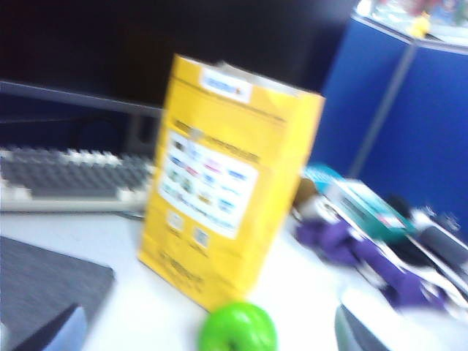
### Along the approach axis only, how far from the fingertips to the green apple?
0.139 m.

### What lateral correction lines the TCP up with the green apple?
Right by 0.006 m.

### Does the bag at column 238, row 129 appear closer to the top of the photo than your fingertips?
Yes.

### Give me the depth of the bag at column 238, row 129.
0.331 m.

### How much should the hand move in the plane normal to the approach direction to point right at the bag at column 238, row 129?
Right by 0.005 m and down by 0.040 m.

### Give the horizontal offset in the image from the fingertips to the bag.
Right by 0.005 m.

